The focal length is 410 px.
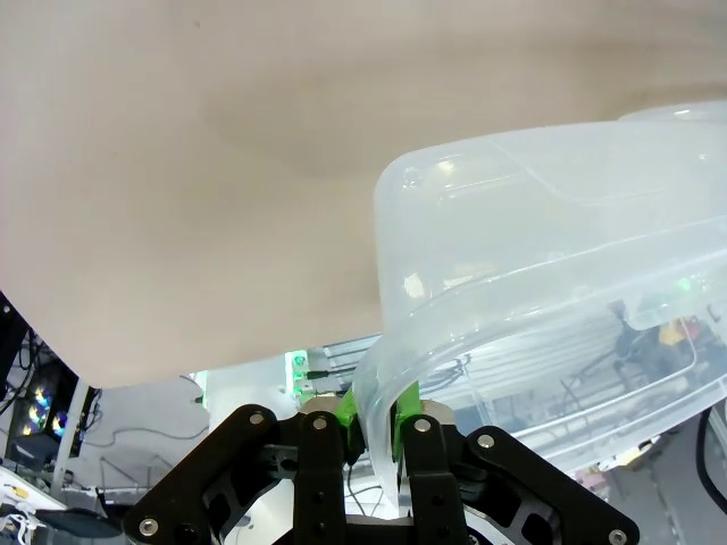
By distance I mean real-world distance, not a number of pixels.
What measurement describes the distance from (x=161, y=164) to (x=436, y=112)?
0.212 m

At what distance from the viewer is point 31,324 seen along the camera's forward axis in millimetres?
369

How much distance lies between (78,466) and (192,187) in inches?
128.79

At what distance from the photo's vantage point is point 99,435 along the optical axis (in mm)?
2104

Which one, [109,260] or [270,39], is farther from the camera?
[109,260]

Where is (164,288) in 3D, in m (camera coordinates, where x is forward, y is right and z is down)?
(0.363, -0.190, 0.010)

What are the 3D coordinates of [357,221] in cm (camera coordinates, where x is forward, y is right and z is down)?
(34.2, -0.5, -4.7)

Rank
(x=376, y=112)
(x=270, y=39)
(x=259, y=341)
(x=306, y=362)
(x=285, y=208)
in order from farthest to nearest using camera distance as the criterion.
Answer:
(x=306, y=362), (x=259, y=341), (x=285, y=208), (x=376, y=112), (x=270, y=39)

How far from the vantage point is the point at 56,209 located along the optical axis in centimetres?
28.8

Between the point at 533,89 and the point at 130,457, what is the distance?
115.54 inches

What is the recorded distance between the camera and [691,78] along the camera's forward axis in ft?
0.881

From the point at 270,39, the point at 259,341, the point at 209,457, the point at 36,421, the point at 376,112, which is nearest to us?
the point at 209,457

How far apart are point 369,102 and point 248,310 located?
229mm

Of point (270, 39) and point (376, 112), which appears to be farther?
point (376, 112)

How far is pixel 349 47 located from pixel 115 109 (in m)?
0.176

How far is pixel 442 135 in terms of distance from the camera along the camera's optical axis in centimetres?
29.9

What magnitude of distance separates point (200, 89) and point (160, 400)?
1.991m

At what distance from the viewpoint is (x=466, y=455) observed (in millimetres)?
110

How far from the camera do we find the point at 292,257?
0.358 m

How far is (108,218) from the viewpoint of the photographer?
30.5 cm

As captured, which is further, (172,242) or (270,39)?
(172,242)

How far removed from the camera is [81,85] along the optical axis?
228 mm

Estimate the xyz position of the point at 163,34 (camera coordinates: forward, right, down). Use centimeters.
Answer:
(22.0, -13.5, -16.4)
